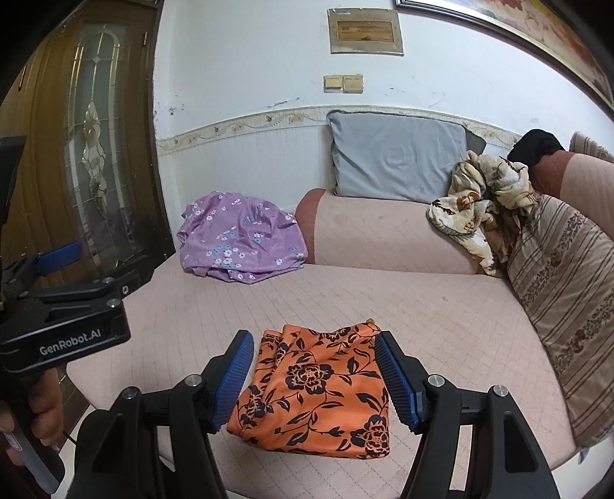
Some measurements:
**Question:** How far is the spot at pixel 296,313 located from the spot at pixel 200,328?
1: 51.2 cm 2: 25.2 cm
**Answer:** 2

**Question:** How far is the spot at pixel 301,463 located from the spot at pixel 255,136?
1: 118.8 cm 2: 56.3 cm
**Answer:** 1

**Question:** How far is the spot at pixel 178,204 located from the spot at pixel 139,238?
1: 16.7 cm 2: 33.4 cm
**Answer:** 2

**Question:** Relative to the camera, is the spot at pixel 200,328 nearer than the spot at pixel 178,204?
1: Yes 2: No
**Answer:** 1

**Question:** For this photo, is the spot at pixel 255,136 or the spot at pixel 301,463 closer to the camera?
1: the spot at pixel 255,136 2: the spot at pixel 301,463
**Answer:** 2

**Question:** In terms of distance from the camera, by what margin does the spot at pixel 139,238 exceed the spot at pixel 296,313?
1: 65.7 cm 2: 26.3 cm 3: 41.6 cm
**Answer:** 3

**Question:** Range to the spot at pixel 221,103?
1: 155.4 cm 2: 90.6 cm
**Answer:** 2

